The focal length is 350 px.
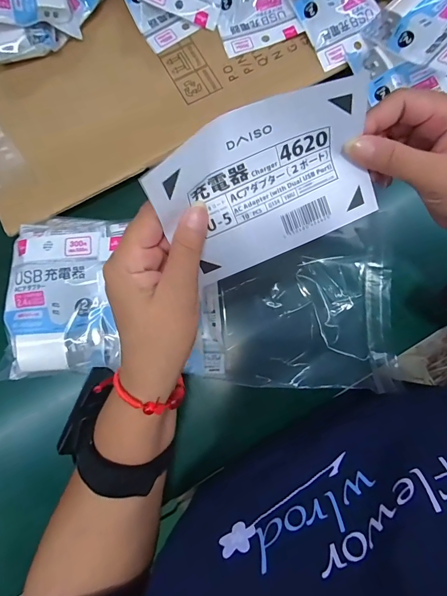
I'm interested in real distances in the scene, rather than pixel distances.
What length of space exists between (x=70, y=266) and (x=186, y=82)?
0.250 m

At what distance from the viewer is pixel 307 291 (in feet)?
1.226

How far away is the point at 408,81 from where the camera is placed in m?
0.364

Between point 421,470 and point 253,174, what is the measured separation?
208mm

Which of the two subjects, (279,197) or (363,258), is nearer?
(279,197)

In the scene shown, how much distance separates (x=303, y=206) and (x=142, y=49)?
324 millimetres

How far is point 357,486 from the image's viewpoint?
230 mm

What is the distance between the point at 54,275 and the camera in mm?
327

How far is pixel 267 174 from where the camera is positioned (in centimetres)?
22.6

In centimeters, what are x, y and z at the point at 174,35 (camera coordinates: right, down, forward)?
(-5.9, -32.0, 40.2)

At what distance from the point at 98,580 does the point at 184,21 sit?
543 millimetres

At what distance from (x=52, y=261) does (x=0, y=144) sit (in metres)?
0.172

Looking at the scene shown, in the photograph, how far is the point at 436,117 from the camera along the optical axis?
0.668 ft

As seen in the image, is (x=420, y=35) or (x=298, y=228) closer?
(x=298, y=228)

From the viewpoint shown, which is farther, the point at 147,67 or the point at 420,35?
the point at 147,67

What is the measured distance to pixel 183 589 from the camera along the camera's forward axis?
21.3 centimetres

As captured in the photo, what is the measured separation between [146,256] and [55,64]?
0.351 meters

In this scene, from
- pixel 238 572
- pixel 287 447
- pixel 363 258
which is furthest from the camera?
pixel 363 258

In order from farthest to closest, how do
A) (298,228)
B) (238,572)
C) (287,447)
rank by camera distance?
1. (287,447)
2. (298,228)
3. (238,572)

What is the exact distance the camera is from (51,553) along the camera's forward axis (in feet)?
0.882

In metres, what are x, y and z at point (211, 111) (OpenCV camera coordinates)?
(-0.014, -0.214, 0.382)

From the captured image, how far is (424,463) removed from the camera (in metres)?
0.212

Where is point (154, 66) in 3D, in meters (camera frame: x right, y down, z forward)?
(-0.081, -0.277, 0.398)
